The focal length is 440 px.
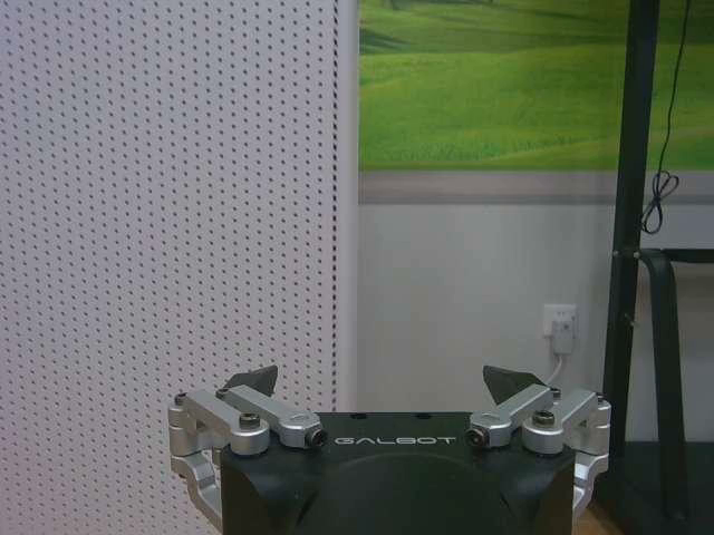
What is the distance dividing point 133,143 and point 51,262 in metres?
0.213

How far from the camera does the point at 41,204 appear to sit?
62.3 centimetres

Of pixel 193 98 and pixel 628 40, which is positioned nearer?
pixel 193 98

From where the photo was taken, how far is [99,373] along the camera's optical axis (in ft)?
2.131

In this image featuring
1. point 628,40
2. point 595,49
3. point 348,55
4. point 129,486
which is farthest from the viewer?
point 595,49

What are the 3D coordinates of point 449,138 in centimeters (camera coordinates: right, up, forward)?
(22.7, 34.4, 110.3)

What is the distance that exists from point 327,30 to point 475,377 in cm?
90.9

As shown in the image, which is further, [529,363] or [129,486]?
[529,363]

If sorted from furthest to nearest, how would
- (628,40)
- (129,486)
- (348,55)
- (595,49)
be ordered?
(595,49) → (628,40) → (129,486) → (348,55)

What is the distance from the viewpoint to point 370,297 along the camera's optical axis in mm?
1158

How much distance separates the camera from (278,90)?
0.596 m

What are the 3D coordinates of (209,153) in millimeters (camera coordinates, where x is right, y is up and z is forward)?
(-208, 169, 607)

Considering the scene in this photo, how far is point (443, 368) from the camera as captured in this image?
3.849 feet

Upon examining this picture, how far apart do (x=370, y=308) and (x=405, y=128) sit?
1.536ft

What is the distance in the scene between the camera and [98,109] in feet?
1.985

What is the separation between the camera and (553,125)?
1089 millimetres

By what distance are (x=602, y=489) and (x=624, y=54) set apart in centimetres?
101.7

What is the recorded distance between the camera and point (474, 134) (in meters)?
1.099

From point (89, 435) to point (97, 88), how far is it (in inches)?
19.98

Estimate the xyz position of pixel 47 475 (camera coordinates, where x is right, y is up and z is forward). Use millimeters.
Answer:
(-480, -309, 673)

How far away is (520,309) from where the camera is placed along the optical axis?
45.14 inches

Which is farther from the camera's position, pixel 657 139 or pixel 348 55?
pixel 657 139

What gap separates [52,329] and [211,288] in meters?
0.249
